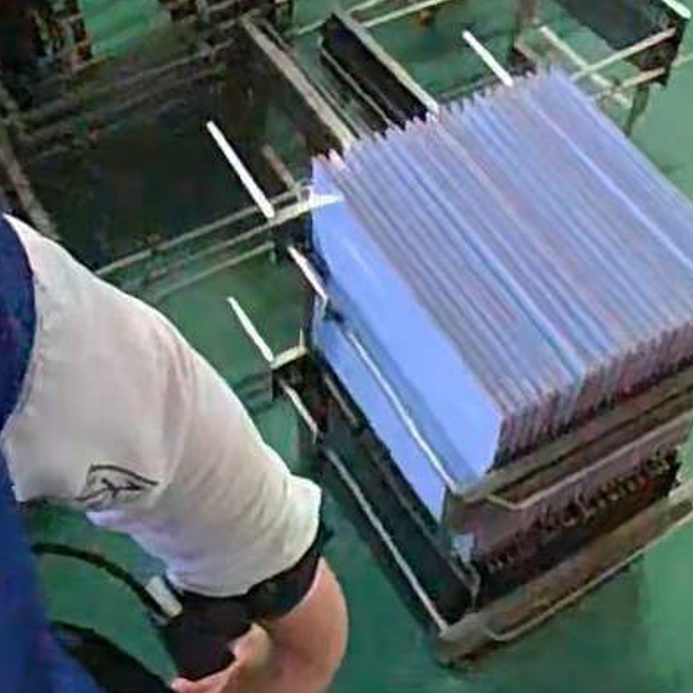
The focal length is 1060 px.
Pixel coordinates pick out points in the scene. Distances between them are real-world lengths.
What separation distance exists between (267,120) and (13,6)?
534mm

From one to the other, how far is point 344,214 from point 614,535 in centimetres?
54.8

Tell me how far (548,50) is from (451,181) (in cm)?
136.2

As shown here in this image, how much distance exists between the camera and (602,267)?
1179 mm

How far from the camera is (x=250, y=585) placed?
23.65 inches

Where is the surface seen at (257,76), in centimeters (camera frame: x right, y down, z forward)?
(-18.1, -54.6, 210.8)

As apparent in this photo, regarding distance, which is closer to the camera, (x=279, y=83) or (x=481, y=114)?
(x=481, y=114)

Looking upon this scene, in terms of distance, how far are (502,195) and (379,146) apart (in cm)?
16.6

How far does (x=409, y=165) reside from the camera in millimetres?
1275

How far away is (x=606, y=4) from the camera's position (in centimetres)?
228.6

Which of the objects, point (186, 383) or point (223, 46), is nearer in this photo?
point (186, 383)

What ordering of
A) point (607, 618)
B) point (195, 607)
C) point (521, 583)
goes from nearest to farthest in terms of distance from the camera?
1. point (195, 607)
2. point (521, 583)
3. point (607, 618)

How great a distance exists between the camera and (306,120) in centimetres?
213.5

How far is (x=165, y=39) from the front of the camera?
2.098 meters

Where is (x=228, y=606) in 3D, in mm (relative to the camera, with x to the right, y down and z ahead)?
(-66, 144, 607)

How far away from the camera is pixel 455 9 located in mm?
2485

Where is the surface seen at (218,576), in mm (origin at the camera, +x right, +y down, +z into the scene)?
(-70, 125, 593)

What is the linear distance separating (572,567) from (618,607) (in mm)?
445

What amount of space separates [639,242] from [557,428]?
237 millimetres

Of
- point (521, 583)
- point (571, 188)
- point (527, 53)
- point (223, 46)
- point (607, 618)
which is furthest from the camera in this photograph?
point (527, 53)

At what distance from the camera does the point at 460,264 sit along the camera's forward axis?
1255 millimetres

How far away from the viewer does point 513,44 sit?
250.9 cm

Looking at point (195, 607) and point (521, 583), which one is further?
point (521, 583)
